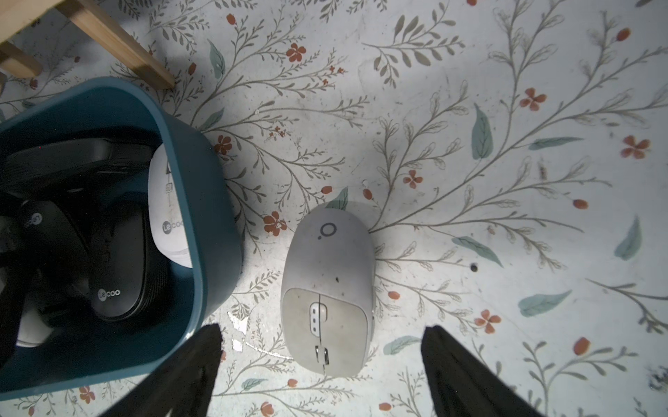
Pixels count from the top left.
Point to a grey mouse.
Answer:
(327, 288)
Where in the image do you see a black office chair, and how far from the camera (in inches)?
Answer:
I can't see the black office chair here.
